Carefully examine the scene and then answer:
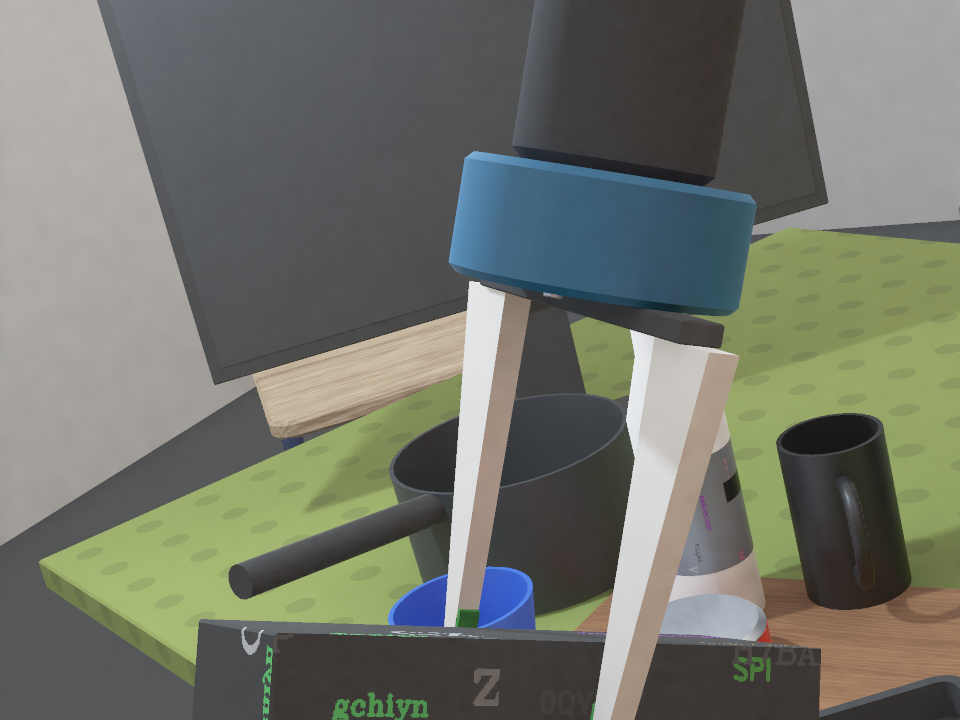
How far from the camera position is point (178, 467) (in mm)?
4102

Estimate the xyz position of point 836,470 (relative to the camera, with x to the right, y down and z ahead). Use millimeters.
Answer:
(212, 66, 1065)

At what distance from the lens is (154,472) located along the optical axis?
4109 millimetres

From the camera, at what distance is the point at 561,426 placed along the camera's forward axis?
4.316 ft

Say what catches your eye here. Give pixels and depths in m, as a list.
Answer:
- mug [844,511]: 1.073 m

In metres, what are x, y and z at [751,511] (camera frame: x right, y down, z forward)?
(0.193, 0.108, 1.271)

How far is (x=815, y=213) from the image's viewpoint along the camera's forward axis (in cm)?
465.8

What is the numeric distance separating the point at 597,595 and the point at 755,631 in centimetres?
18.9

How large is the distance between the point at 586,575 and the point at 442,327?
1.81 m

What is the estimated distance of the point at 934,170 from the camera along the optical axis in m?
4.44

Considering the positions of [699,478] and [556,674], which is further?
[556,674]

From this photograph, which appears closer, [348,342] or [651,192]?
[651,192]

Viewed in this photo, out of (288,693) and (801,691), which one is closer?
(288,693)

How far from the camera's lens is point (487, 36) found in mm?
1342

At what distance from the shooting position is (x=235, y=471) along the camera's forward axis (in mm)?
3978

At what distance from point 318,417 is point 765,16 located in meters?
1.45

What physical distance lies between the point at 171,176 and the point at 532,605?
469 mm

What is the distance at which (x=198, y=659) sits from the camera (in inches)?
19.08
